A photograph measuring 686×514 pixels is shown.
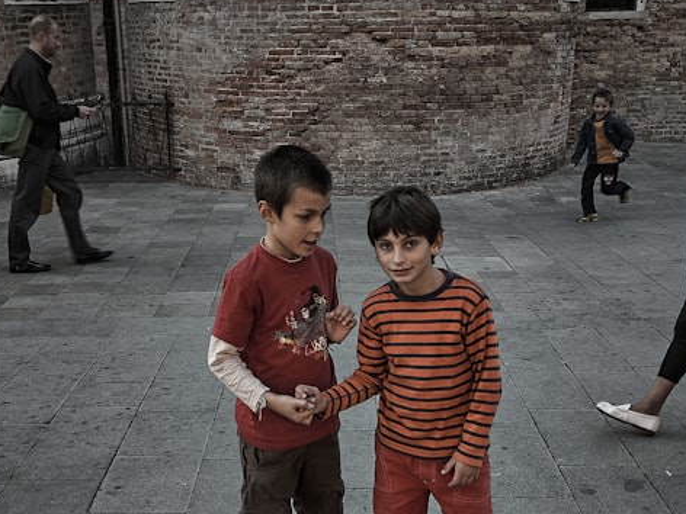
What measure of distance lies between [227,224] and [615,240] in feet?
13.5

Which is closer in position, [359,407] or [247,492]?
[247,492]

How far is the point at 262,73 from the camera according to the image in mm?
11203

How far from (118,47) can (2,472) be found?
1014cm

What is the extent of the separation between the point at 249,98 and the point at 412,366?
9203 millimetres

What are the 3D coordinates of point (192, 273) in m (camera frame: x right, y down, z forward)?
(-1.27, 0.16, 7.83)

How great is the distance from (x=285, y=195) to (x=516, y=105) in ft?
32.2

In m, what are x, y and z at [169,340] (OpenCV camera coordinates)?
(-1.15, 0.57, 6.09)

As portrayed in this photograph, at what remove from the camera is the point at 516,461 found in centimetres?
421

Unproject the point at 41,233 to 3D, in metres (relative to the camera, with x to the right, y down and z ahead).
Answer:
(-3.05, -0.22, 9.53)

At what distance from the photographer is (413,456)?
2597mm

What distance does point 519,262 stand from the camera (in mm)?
8155

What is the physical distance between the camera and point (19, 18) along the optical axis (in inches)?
473

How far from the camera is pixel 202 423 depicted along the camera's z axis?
4.75m

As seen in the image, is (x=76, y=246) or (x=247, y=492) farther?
(x=76, y=246)

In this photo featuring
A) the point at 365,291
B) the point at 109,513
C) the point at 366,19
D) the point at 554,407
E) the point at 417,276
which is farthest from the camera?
the point at 366,19

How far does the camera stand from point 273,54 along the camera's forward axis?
11105mm

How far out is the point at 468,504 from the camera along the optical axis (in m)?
2.58

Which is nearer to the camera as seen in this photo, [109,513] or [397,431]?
[397,431]

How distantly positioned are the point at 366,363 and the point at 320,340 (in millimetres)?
156

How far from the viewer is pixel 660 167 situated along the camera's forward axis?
46.0 feet

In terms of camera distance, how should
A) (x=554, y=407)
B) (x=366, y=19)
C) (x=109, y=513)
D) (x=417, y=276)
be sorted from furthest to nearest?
(x=366, y=19)
(x=554, y=407)
(x=109, y=513)
(x=417, y=276)

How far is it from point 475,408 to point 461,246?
639 centimetres
